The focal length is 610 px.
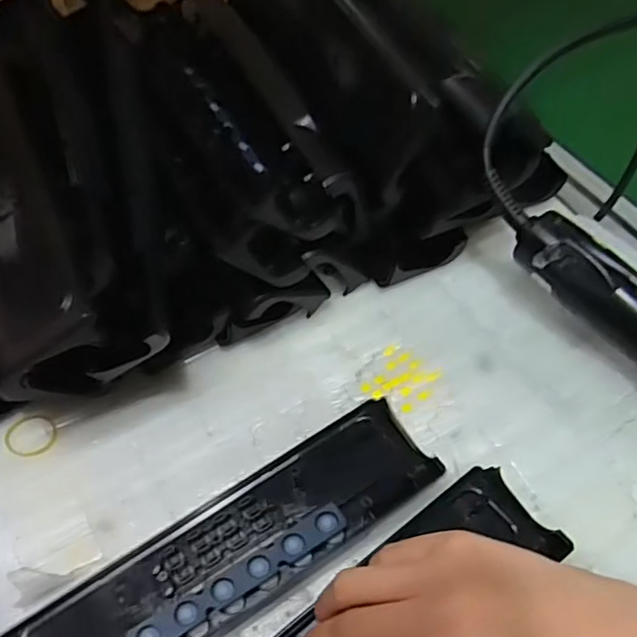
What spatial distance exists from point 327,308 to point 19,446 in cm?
21.4

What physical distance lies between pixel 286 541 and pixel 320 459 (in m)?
0.055

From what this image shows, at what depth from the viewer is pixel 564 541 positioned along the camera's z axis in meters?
0.300

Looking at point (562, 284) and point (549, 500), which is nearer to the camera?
point (549, 500)

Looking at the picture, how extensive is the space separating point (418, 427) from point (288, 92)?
21.9 centimetres

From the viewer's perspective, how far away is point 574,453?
1.134 feet

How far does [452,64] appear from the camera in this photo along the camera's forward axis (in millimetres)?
436

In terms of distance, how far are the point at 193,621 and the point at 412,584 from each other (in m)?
0.126

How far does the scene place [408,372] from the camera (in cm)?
38.8

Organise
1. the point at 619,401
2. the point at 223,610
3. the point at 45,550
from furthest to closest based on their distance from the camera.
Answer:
1. the point at 619,401
2. the point at 45,550
3. the point at 223,610

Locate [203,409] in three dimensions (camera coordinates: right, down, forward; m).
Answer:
(-0.072, 0.060, 0.383)

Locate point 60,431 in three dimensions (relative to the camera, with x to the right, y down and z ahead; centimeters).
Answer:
(-16.0, 7.3, 37.7)

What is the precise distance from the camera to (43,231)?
328 millimetres

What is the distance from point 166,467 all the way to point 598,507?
251 millimetres

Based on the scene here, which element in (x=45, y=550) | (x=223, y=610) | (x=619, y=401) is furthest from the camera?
(x=619, y=401)

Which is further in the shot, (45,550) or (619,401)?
(619,401)

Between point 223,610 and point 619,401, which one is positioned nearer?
point 223,610

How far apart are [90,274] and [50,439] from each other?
126mm

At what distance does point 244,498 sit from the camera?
1.099ft

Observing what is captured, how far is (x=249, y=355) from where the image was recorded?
40.8 centimetres

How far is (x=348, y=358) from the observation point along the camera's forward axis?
0.400 m

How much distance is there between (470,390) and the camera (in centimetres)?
37.9

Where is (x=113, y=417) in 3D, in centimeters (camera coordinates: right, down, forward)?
(-12.8, 6.5, 38.2)
